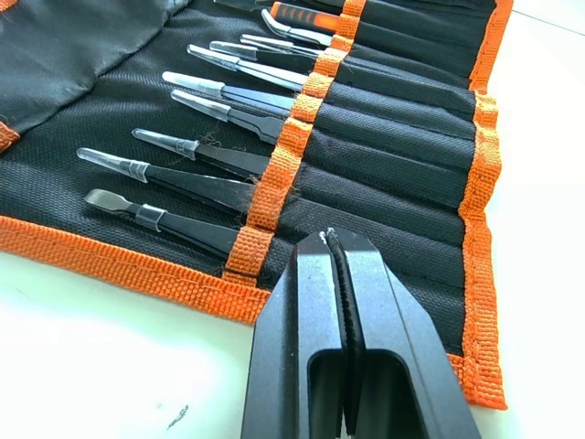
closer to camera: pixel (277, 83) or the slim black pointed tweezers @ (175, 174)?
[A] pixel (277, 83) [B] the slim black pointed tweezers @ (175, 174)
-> [B] the slim black pointed tweezers @ (175, 174)
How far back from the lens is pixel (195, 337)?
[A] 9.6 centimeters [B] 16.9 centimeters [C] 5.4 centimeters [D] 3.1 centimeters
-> [A] 9.6 centimeters
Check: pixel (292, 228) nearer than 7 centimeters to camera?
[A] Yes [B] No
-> [B] No
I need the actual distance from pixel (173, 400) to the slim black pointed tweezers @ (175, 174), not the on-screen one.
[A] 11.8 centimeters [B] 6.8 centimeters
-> [B] 6.8 centimeters
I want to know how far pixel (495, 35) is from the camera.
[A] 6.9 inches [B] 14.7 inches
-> [A] 6.9 inches
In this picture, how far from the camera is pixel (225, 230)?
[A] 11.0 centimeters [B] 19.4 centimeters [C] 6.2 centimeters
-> [A] 11.0 centimeters
